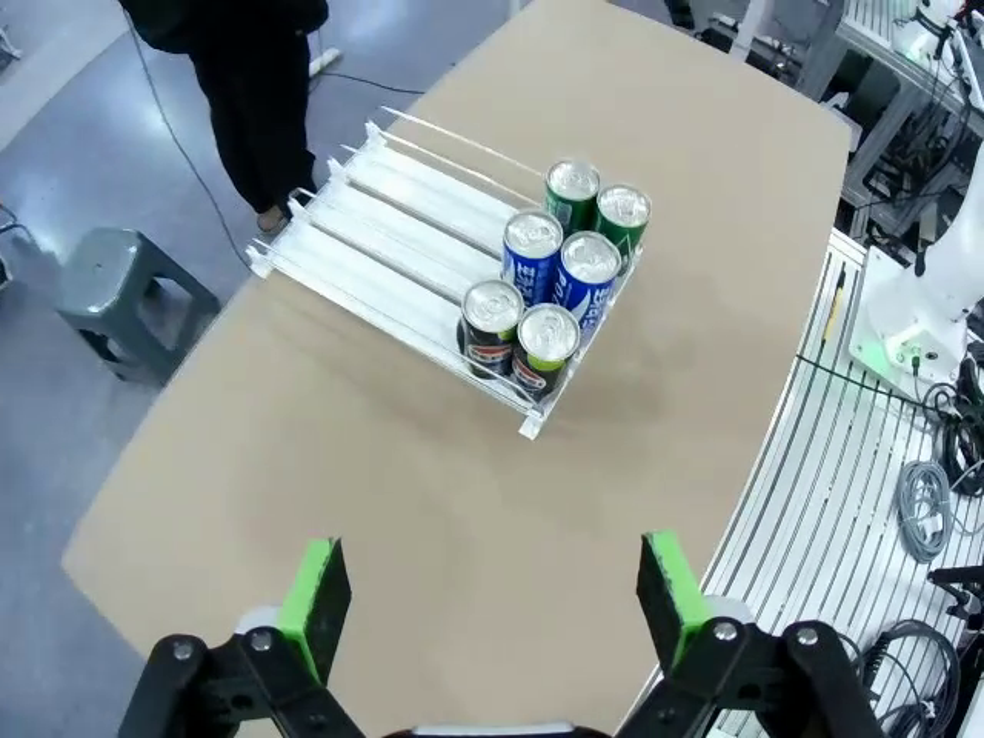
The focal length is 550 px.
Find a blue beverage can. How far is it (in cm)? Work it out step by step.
Position in the image: (534, 234)
Opposite edges: (503, 252), (556, 263)
Apparent span = √((556 - 503)² + (263 - 252)²) = 54 px
Actual span ≈ 4.6 cm
Distance = focal length · actual span / apparent span = 550 · 4.6 / 54 = 46.9 cm
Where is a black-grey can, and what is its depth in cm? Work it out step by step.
Position in the image: (494, 303)
Opposite edges: (461, 322), (515, 334)
Apparent span = √((515 - 461)² + (334 - 322)²) = 55 px
Actual span ≈ 4.7 cm
Distance = focal length · actual span / apparent span = 550 · 4.7 / 55 = 47.0 cm
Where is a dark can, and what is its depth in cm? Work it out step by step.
Position in the image: (572, 180)
Opposite edges: (546, 197), (594, 199)
Apparent span = √((594 - 546)² + (199 - 197)²) = 48 px
Actual span ≈ 4.4 cm
Distance = focal length · actual span / apparent span = 550 · 4.4 / 48 = 50.4 cm
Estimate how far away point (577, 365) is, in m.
0.570
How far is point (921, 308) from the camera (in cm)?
64.8
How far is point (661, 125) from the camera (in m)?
0.710
